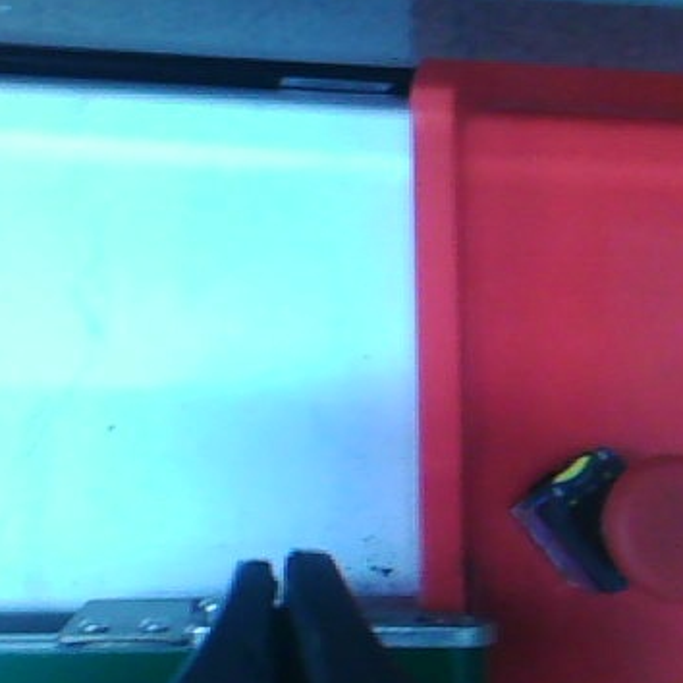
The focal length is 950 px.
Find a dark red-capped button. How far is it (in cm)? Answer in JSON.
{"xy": [672, 512], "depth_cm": 24.4}
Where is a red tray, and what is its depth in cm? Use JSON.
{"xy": [664, 259], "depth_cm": 33.6}
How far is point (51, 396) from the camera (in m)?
0.313
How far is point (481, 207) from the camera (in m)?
0.333
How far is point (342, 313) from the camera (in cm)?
32.5
